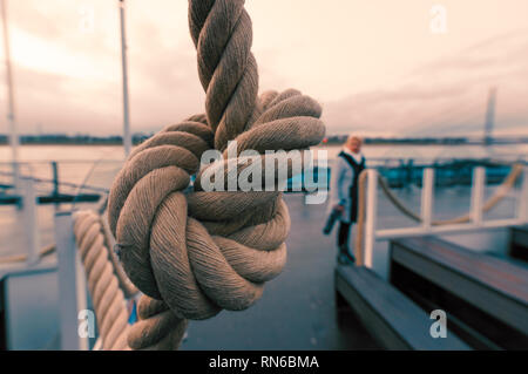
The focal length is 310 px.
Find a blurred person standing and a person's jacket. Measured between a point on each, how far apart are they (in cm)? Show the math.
Blurred person standing: pixel (346, 194), depth ≈ 399.3 cm
Person's jacket: pixel (343, 185), depth ≈ 400.7 cm
Gap in the image plane ≈ 11.3 cm
Depth gap = 400.7 - 399.3 = 1.4 cm
Straight-line distance = sqrt(gap in the image plane^2 + depth gap^2) = sqrt(11.3^2 + 1.4^2) = 11.4 cm
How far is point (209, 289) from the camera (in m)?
1.13
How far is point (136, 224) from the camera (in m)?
1.11
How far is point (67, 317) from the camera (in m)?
2.25
